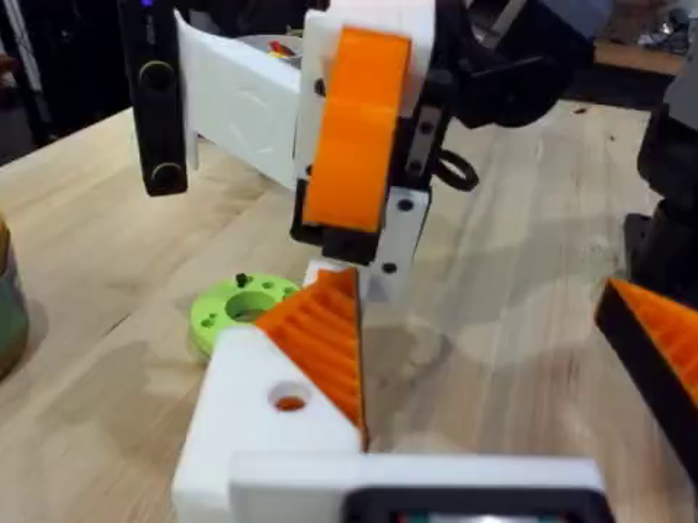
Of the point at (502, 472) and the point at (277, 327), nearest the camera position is the point at (502, 472).
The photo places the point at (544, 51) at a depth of 32.1 cm.
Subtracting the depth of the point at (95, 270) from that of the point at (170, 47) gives -18.7 cm.
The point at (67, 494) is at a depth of 29.8 cm.
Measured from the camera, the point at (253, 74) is 25.8 cm away.
